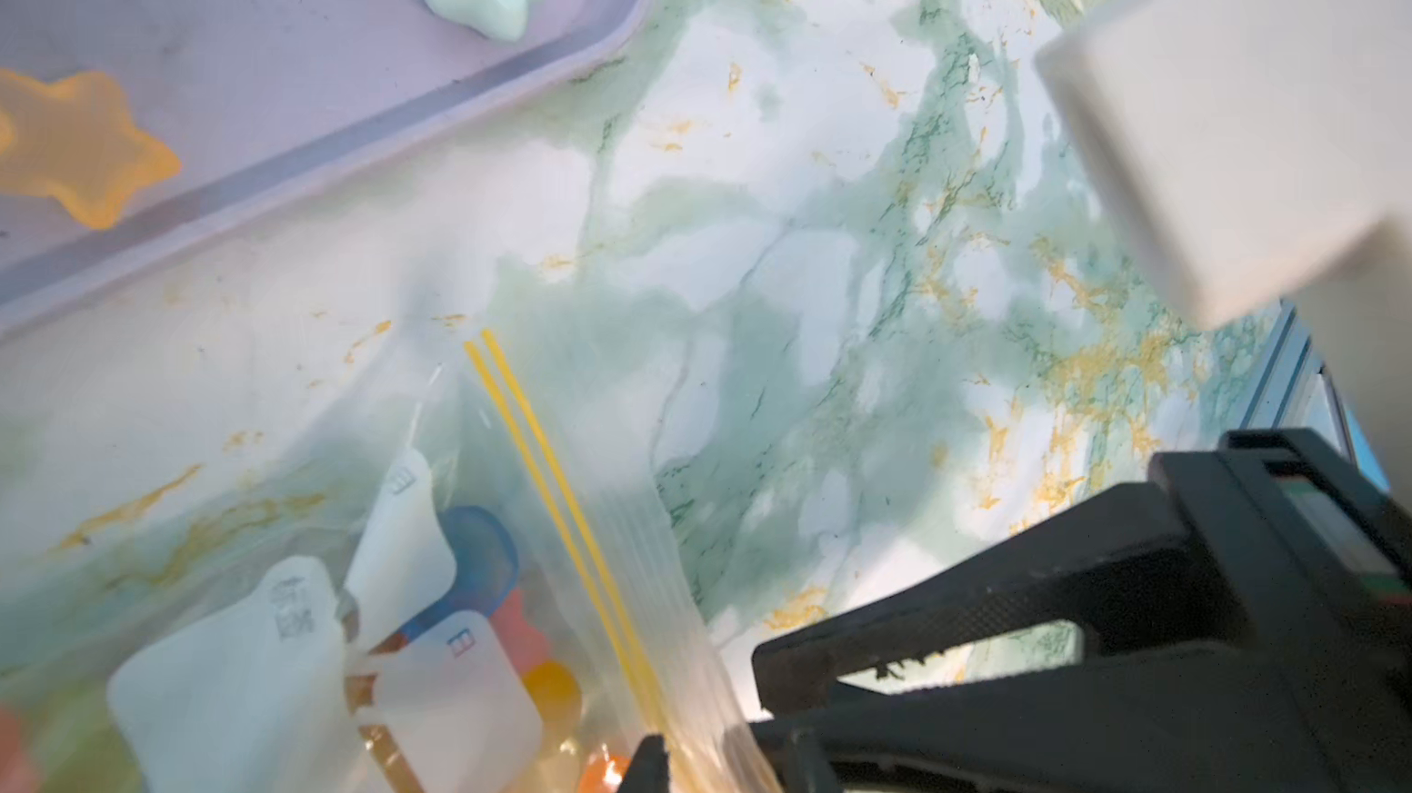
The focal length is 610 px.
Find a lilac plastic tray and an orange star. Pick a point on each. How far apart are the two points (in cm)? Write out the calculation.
Lilac plastic tray: pixel (259, 24), depth ~ 10.3 cm
Orange star: pixel (65, 145), depth ~ 8.6 cm
Gap across the image ~ 3.0 cm
Depth gap = 10.3 - 8.6 = 1.7 cm
Straight-line distance = sqrt(gap across the image**2 + depth gap**2) = sqrt(3.0**2 + 1.7**2) = 3.4 cm
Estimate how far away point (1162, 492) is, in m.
0.106
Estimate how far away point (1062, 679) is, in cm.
8.2
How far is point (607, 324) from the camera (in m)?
0.139
